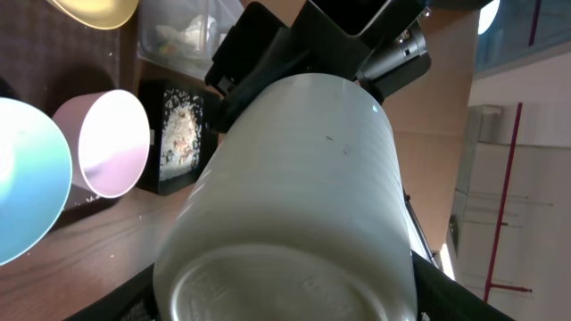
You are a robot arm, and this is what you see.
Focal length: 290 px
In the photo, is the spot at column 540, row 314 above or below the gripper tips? below
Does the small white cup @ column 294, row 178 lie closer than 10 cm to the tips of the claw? yes
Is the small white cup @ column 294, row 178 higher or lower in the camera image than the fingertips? higher
